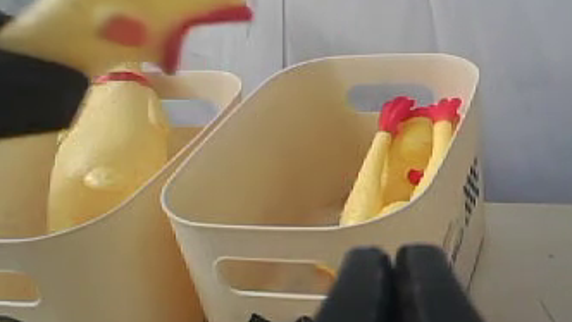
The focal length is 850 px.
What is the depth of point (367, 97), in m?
0.699
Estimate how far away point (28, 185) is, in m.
0.666
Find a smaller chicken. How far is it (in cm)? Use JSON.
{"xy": [114, 147], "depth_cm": 62.2}
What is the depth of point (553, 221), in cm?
68.1
